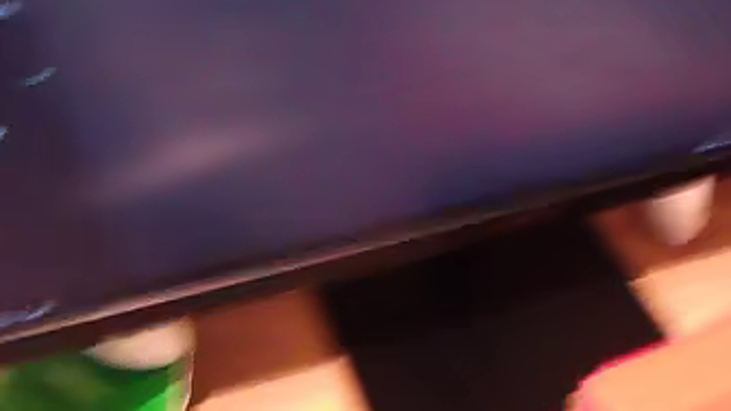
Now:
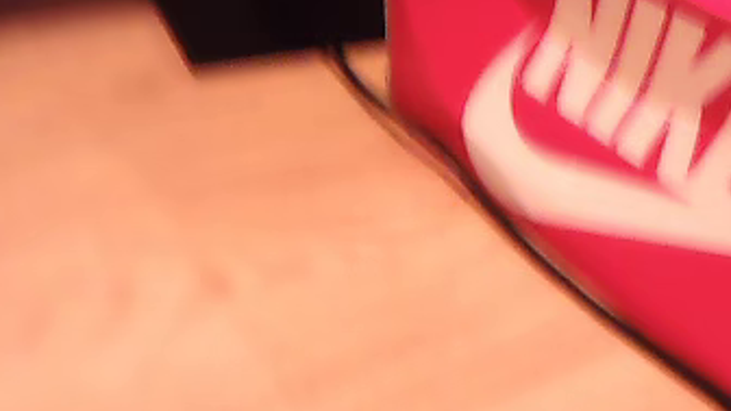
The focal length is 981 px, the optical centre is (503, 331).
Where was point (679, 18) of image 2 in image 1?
out of view
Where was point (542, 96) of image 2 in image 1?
out of view
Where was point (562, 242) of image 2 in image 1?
out of view
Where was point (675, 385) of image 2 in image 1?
out of view
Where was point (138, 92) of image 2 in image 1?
out of view
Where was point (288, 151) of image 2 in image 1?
out of view
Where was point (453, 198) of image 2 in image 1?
out of view
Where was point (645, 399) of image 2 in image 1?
out of view
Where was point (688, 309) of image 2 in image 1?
out of view
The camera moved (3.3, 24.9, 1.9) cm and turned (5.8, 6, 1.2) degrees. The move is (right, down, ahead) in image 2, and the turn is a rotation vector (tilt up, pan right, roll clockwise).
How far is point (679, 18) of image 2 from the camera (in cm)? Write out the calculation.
In image 1: out of view, so can't triangulate
Depth ~ 27.4 cm
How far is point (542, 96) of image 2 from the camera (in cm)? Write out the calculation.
In image 1: out of view, so can't triangulate
Depth ~ 34.0 cm
